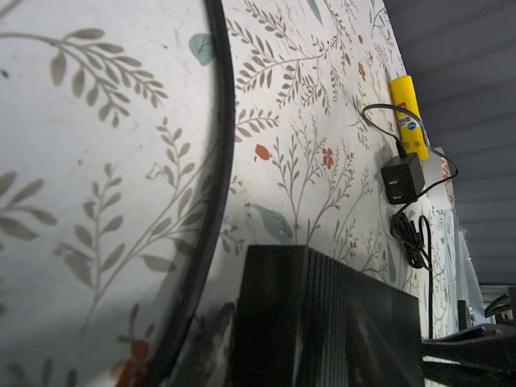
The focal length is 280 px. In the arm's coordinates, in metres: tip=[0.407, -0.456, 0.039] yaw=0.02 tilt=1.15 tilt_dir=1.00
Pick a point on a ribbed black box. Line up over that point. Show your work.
Ribbed black box: pixel (287, 358)
Where the gripper would land: (287, 321)
Error right in the image ~ -0.006 m
Error up in the image ~ -0.009 m
Image right, in the arm's axes = (cos(yaw), sin(yaw)) = (cos(0.02), sin(0.02)) = (1.000, 0.020)
Image up, in the arm's axes = (-sin(yaw), cos(yaw)) = (-0.020, 1.000)
Move = error right * image right + error up * image up = -0.006 * (1.000, 0.020) + (-0.009) * (-0.020, 1.000) = (-0.006, -0.009) m
New position = tip + move = (0.407, -0.456) + (-0.006, -0.009) = (0.401, -0.465) m
Distance to move = sqrt((-0.006)**2 + (-0.009)**2) = 0.011 m
Lined up before the move (within 0.02 m)? 0.011 < 0.02, so yes
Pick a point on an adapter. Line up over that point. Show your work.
Adapter: pixel (402, 174)
Where the gripper would land: (287, 321)
Error right in the image ~ 0.167 m
Error up in the image ~ 0.097 m
Image right, in the arm's axes = (cos(yaw), sin(yaw)) = (cos(0.02), sin(0.02)) = (1.000, 0.020)
Image up, in the arm's axes = (-sin(yaw), cos(yaw)) = (-0.020, 1.000)
Move = error right * image right + error up * image up = 0.167 * (1.000, 0.020) + 0.097 * (-0.020, 1.000) = (0.165, 0.100) m
New position = tip + move = (0.407, -0.456) + (0.165, 0.100) = (0.572, -0.356) m
Distance to move = sqrt(0.165**2 + 0.100**2) = 0.193 m
Lined up before the move (within 0.02 m)? 0.193 >= 0.02, so no
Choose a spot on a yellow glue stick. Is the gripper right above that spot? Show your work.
Yellow glue stick: pixel (402, 92)
Where the gripper would land: (287, 321)
Error right in the image ~ 0.218 m
Error up in the image ~ 0.209 m
Image right, in the arm's axes = (cos(yaw), sin(yaw)) = (cos(0.02), sin(0.02)) = (1.000, 0.020)
Image up, in the arm's axes = (-sin(yaw), cos(yaw)) = (-0.020, 1.000)
Move = error right * image right + error up * image up = 0.218 * (1.000, 0.020) + 0.209 * (-0.020, 1.000) = (0.214, 0.213) m
New position = tip + move = (0.407, -0.456) + (0.214, 0.213) = (0.621, -0.243) m
Distance to move = sqrt(0.214**2 + 0.213**2) = 0.302 m
Lined up (within 0.02 m)? 0.302 >= 0.02, so no
